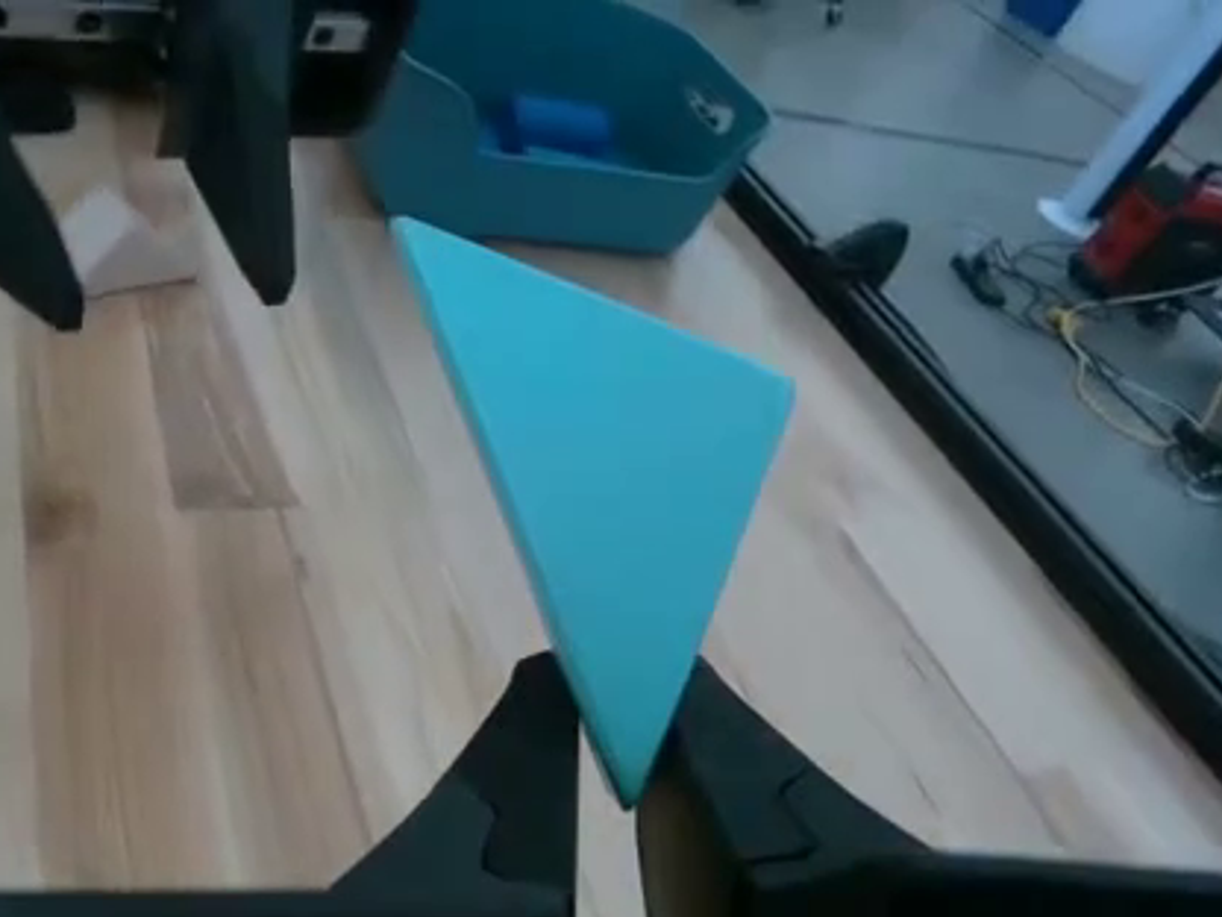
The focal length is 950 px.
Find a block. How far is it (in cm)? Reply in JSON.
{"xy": [130, 254], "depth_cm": 35.8}
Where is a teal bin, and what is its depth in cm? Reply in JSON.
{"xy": [591, 54], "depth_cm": 54.8}
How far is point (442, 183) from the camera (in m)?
0.429
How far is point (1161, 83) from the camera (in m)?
2.886
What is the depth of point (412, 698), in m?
0.271
